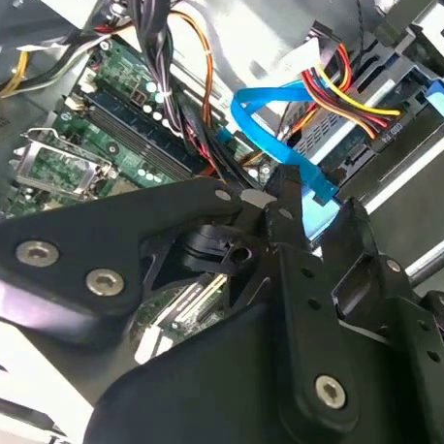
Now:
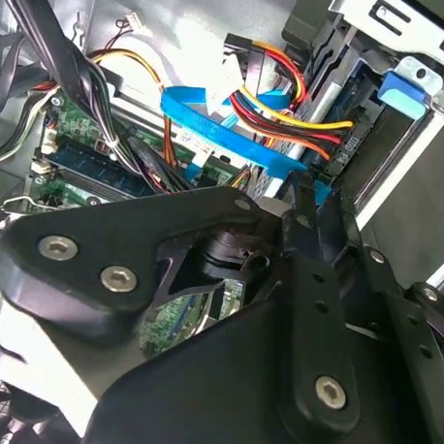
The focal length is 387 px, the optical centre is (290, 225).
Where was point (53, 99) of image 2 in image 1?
[103, 43]
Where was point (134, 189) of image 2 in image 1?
[160, 142]
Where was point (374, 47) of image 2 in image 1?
[430, 58]
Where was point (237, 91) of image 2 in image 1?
[312, 68]
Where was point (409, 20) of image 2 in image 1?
out of view
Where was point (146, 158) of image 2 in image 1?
[189, 114]
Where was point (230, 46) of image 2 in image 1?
[315, 30]
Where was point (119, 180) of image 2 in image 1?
[147, 132]
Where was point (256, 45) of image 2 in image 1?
[334, 35]
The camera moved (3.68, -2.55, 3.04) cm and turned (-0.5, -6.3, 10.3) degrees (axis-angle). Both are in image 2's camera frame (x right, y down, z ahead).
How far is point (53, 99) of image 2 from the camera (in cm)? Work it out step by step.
In image 1: (103, 43)
Lens distortion: small
Without the rotation = (103, 43) rotated by (0.5, 6.3, -10.3) degrees = (124, 79)
Shift in x = 124 − 53 = 71 px
Pixels from centre = 124 − 290 = -166 px
Depth = (focal length × move right − pixels from centre × move ahead) / shift = (387 × 3.68 − (-166) × 3.04) / 71 = (1424.16 − (-504.64)) / 71 = 1928.8 / 71 = 27.2 cm
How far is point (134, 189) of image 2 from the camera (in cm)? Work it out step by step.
In image 1: (160, 142)
Lens distortion: small
Without the rotation = (160, 142) rotated by (0.5, 6.3, -10.3) degrees = (193, 161)
Shift in x = 193 − 134 = 59 px
Pixels from centre = 193 − 290 = -97 px
Depth = (focal length × move right − pixels from centre × move ahead) / shift = (387 × 3.68 − (-97) × 3.04) / 59 = (1424.16 − (-294.88)) / 59 = 1719.04 / 59 = 29.1 cm
